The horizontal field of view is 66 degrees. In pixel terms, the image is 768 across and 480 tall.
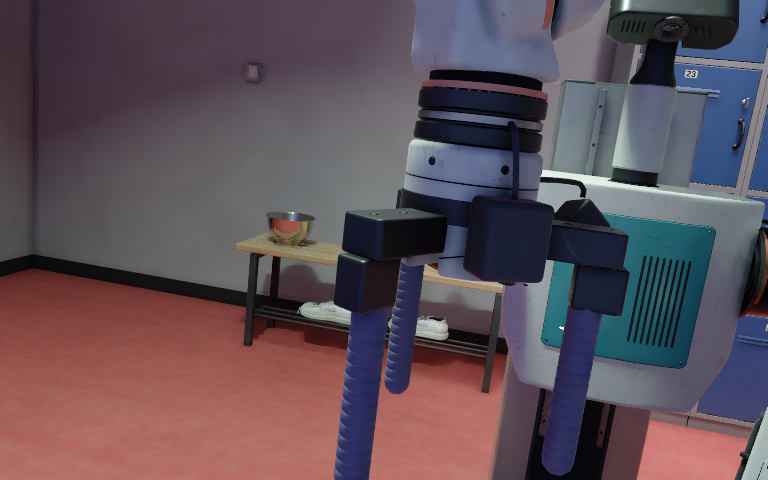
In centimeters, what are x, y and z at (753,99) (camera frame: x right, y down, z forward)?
(129.1, -49.1, 207.6)

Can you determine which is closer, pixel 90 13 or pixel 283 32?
pixel 283 32

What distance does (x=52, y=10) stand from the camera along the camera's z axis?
3.08 metres

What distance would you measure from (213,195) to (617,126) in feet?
8.05

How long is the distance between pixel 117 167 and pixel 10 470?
190.0 centimetres

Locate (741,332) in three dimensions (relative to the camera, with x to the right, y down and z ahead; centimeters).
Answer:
(132.8, 34.4, 220.7)

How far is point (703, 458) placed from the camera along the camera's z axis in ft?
6.83

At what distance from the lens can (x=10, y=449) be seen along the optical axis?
1671 millimetres

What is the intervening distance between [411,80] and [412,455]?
166.8cm

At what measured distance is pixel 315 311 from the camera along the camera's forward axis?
2.60 m

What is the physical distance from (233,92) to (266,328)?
117.3cm

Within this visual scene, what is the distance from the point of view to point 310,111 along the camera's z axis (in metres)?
2.88

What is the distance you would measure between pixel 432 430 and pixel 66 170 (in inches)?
96.07

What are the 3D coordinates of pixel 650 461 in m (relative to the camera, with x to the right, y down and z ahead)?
(0.905, 0.752, 2.018)

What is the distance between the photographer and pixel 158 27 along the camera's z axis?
9.743 feet

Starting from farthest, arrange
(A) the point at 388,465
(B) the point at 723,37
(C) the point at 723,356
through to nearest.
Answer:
(A) the point at 388,465 → (C) the point at 723,356 → (B) the point at 723,37

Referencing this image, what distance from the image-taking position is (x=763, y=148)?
6.869 ft

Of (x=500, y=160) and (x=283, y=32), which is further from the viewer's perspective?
(x=283, y=32)

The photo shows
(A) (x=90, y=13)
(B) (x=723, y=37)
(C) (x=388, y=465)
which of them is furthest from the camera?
(A) (x=90, y=13)

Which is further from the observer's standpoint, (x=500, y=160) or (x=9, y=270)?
(x=9, y=270)

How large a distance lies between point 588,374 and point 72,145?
11.235ft

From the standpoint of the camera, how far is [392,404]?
7.259ft

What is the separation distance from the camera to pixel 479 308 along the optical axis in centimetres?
286.0
